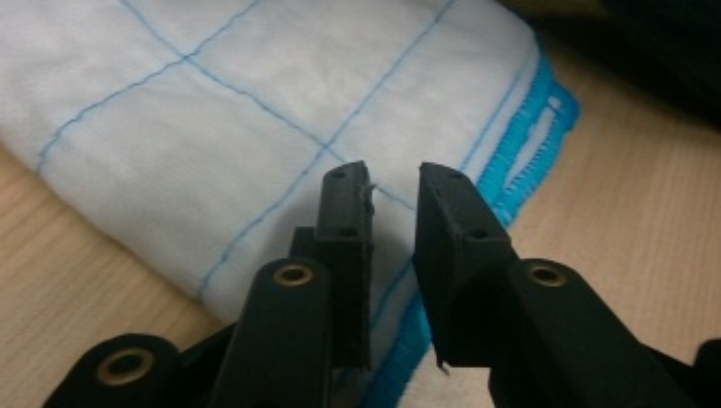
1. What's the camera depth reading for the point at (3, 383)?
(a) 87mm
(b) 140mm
(a)
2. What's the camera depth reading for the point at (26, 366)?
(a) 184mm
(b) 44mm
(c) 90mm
(c)
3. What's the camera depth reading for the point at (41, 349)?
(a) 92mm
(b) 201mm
(a)
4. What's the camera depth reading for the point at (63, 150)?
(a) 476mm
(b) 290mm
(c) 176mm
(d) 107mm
(d)
